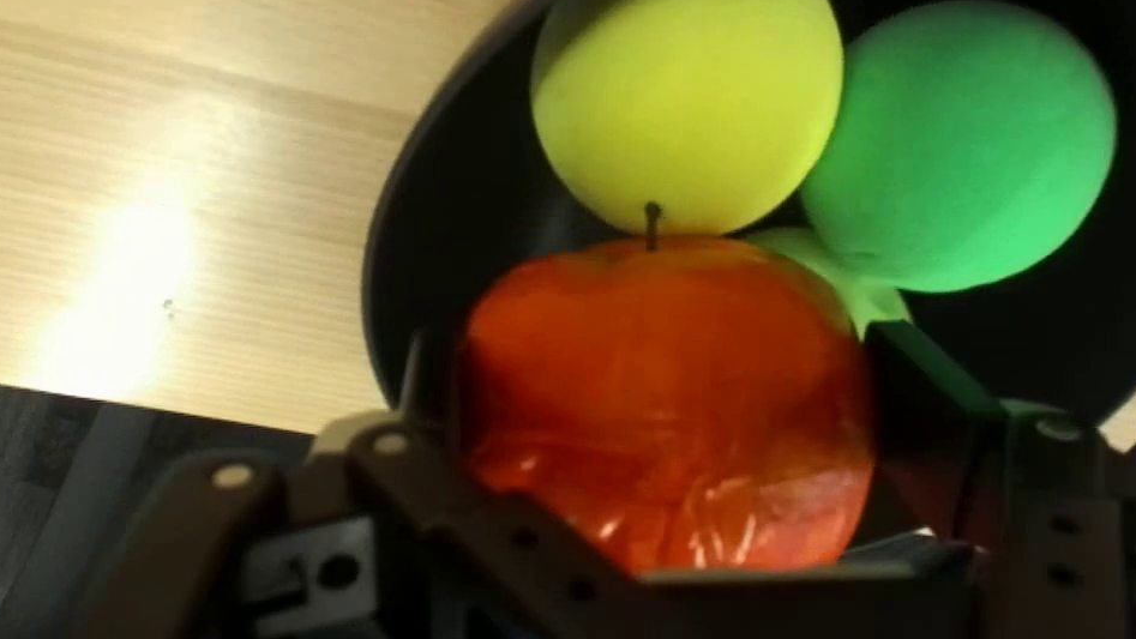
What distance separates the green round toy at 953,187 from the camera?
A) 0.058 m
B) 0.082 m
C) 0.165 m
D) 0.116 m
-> C)
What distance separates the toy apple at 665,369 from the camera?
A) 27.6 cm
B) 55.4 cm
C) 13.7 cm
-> C)
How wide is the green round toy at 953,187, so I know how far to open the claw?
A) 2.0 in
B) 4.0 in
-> A)
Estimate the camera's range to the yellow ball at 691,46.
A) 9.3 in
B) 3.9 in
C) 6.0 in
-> C)
